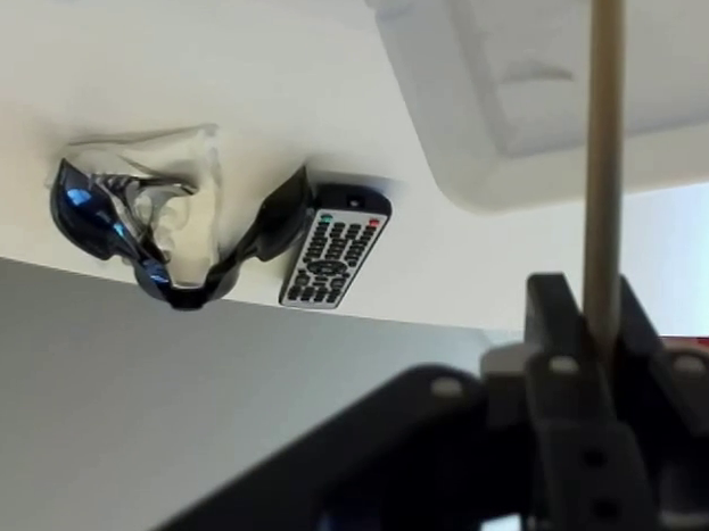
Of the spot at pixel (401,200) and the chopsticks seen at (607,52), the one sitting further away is the spot at pixel (401,200).
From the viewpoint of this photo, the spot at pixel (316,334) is 1.92 m away.
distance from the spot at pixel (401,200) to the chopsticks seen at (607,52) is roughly 0.43 m
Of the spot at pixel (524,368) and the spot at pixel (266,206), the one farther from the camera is the spot at pixel (266,206).
